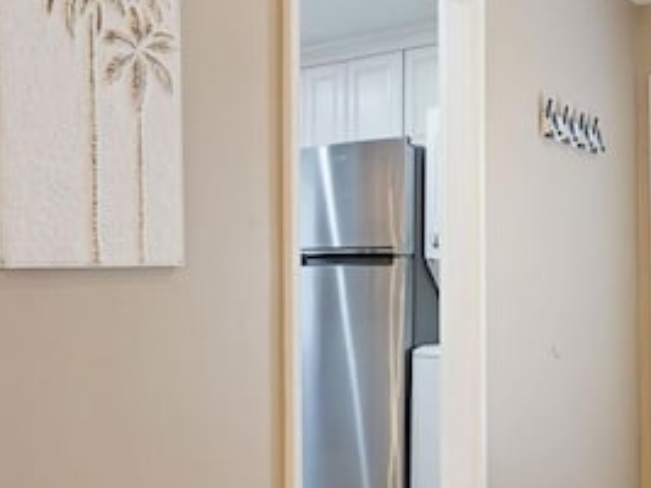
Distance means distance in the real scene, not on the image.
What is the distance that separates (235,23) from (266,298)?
1.99 ft

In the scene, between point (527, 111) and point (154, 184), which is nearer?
point (154, 184)

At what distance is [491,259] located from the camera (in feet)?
8.68

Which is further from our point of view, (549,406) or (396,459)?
(396,459)

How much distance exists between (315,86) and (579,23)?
5.35 ft

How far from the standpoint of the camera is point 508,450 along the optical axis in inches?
106

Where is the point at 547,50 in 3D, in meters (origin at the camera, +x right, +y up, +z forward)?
(0.84, 0.73, 2.98)

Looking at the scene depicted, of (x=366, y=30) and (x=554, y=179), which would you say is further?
(x=366, y=30)

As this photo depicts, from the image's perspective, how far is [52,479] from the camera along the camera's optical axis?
1.49 m

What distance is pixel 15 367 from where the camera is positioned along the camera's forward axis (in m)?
1.46

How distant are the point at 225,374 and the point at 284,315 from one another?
0.21 metres

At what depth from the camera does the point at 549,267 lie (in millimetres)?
2963

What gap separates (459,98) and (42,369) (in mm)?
1608

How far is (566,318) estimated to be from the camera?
3.06 meters

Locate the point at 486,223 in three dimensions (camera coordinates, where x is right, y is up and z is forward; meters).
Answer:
(0.53, 0.07, 2.61)

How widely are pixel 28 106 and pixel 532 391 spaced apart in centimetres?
200

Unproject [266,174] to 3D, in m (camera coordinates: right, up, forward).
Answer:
(-0.12, 0.16, 1.89)

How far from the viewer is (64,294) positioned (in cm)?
152

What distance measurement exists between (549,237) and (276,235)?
1.43 metres

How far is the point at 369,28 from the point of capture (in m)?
4.09

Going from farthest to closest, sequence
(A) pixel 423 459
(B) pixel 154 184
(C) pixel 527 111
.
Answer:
(A) pixel 423 459, (C) pixel 527 111, (B) pixel 154 184

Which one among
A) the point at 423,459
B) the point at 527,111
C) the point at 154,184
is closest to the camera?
the point at 154,184

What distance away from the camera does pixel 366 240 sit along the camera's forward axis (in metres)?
3.78
